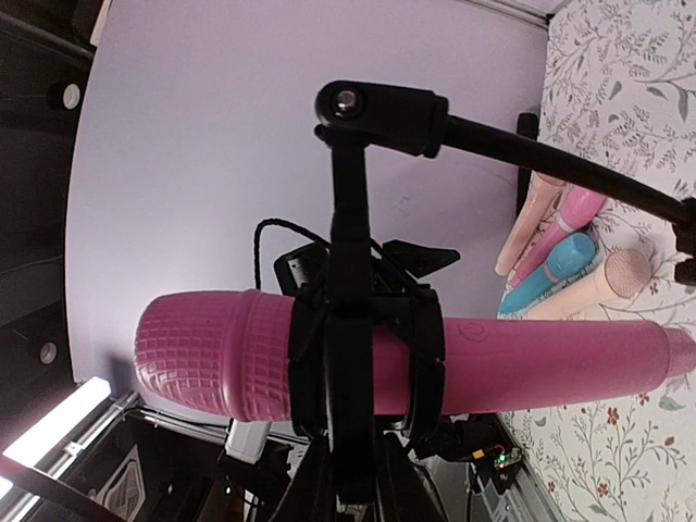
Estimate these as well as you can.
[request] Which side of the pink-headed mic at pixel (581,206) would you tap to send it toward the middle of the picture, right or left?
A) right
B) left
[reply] A)
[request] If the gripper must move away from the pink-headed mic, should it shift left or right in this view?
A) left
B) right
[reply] A)
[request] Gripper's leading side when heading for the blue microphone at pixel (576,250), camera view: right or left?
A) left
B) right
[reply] B)
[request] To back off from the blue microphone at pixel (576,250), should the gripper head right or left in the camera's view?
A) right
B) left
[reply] B)
